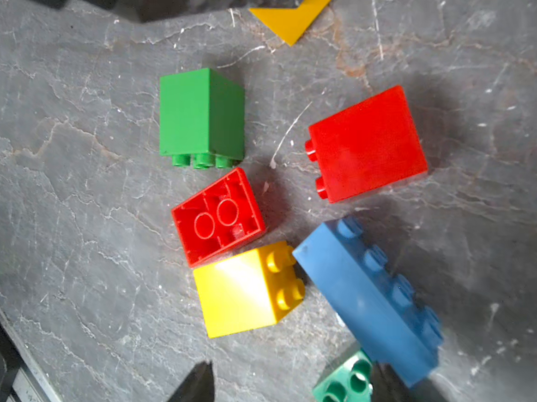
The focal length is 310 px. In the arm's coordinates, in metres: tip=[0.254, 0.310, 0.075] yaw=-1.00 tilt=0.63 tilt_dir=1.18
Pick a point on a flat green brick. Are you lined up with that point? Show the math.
Flat green brick: pixel (342, 395)
Going straight down, the gripper lands at: (347, 316)
Gap right in the picture: about 0.002 m
Gap up in the picture: about -0.025 m
Picture right, in the arm's axes = (cos(yaw), sin(yaw)) = (cos(-1.00), sin(-1.00)) = (0.540, -0.841)
Picture up, in the arm's axes = (-sin(yaw), cos(yaw)) = (0.841, 0.540)
Move = gap right * picture right + gap up * picture up = 0.002 * (0.540, -0.841) + (-0.025) * (0.841, 0.540) = (-0.020, -0.015) m
Target = tip + move = (0.254, 0.310) + (-0.020, -0.015) = (0.234, 0.295) m
Distance to move = sqrt((-0.020)^2 + (-0.015)^2) = 0.025 m
Lined up (within 0.02 m)? 0.025 >= 0.02, so no
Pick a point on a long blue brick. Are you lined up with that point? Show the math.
Long blue brick: pixel (369, 296)
Going straight down, the gripper lands at: (347, 316)
Gap right in the picture: about 0.016 m
Gap up in the picture: about 0.018 m
Picture right, in the arm's axes = (cos(yaw), sin(yaw)) = (cos(-1.00), sin(-1.00)) = (0.540, -0.841)
Picture up, in the arm's axes = (-sin(yaw), cos(yaw)) = (0.841, 0.540)
Move = gap right * picture right + gap up * picture up = 0.016 * (0.540, -0.841) + 0.018 * (0.841, 0.540) = (0.024, -0.004) m
Target = tip + move = (0.254, 0.310) + (0.024, -0.004) = (0.278, 0.306) m
Distance to move = sqrt(0.024^2 + (-0.004)^2) = 0.024 m
Lined up (within 0.02 m)? 0.024 >= 0.02, so no
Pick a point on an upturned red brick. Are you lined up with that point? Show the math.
Upturned red brick: pixel (216, 215)
Going straight down, the gripper lands at: (347, 316)
Gap right in the picture: about -0.064 m
Gap up in the picture: about 0.046 m
Picture right, in the arm's axes = (cos(yaw), sin(yaw)) = (cos(-1.00), sin(-1.00)) = (0.540, -0.841)
Picture up, in the arm's axes = (-sin(yaw), cos(yaw)) = (0.841, 0.540)
Move = gap right * picture right + gap up * picture up = -0.064 * (0.540, -0.841) + 0.046 * (0.841, 0.540) = (0.004, 0.079) m
Target = tip + move = (0.254, 0.310) + (0.004, 0.079) = (0.258, 0.389) m
Distance to move = sqrt(0.004^2 + 0.079^2) = 0.079 m
Lined up (within 0.02 m)? 0.079 >= 0.02, so no
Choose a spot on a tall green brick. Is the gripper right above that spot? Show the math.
Tall green brick: pixel (200, 115)
Going straight down, the gripper lands at: (347, 316)
Gap right in the picture: about -0.064 m
Gap up in the picture: about 0.091 m
Picture right, in the arm's axes = (cos(yaw), sin(yaw)) = (cos(-1.00), sin(-1.00)) = (0.540, -0.841)
Picture up, in the arm's axes = (-sin(yaw), cos(yaw)) = (0.841, 0.540)
Move = gap right * picture right + gap up * picture up = -0.064 * (0.540, -0.841) + 0.091 * (0.841, 0.540) = (0.042, 0.103) m
Target = tip + move = (0.254, 0.310) + (0.042, 0.103) = (0.296, 0.413) m
Distance to move = sqrt(0.042^2 + 0.103^2) = 0.111 m
Lined up (within 0.02 m)? 0.111 >= 0.02, so no
